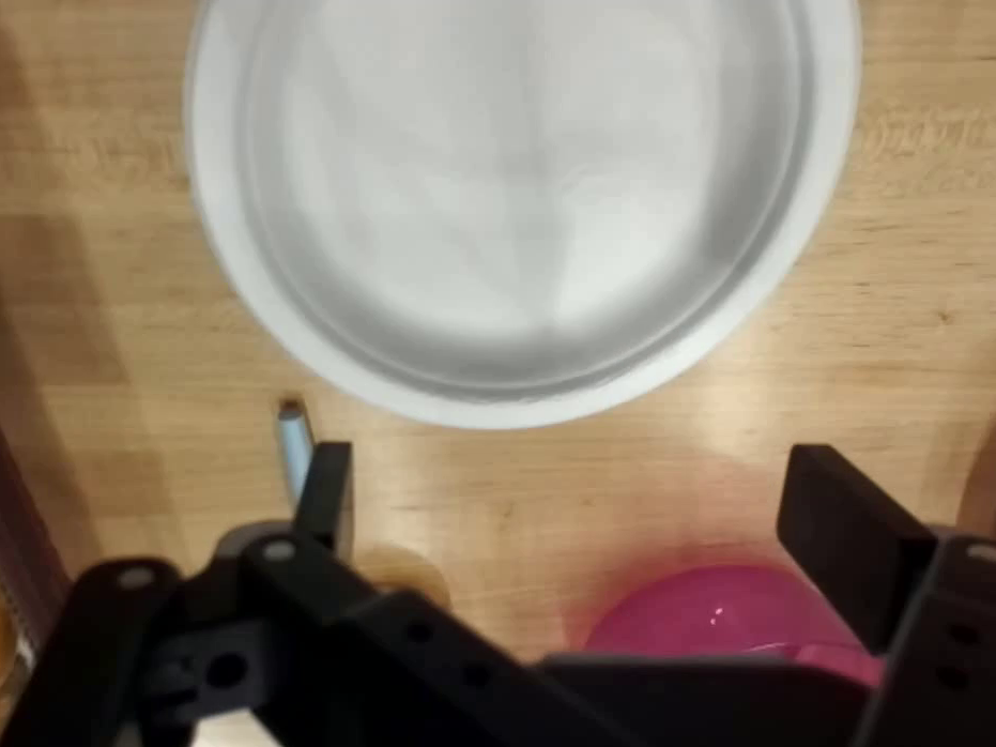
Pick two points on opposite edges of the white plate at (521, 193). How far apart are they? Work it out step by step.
True span ≈ 15.2 cm
Edge pixels: (201, 214), (822, 214)
Apparent span = 822 - 201 = 621 px
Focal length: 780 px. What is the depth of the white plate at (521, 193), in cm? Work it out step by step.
Distance = focal length × true span / apparent span = 780 × 15.2 / 621 = 19.1 cm
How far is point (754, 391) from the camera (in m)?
0.248
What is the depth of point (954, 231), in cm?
22.1
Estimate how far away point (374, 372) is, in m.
0.209
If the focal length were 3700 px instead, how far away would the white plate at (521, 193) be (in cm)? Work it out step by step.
Distance = focal length × true span / apparent span = 3700 × 15.2 / 621 = 90.6 cm
